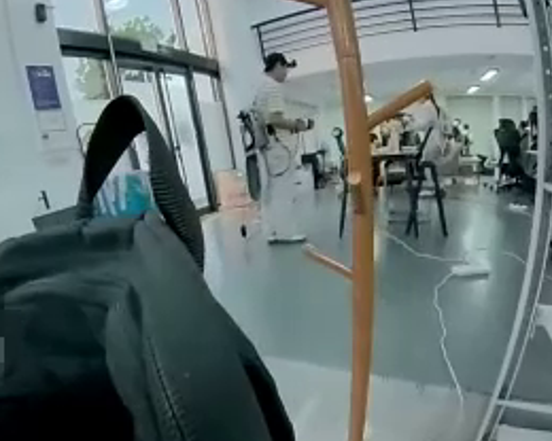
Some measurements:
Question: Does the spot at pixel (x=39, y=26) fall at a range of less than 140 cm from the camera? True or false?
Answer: false

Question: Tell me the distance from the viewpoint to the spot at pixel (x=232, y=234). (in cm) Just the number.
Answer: 377.2

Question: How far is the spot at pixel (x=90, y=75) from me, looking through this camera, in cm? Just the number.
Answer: 343.3

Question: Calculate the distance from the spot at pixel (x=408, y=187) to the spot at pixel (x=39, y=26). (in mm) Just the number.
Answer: 3842

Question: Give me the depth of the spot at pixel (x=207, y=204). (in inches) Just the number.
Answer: 207.6

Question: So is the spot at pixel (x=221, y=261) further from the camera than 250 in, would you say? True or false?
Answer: false

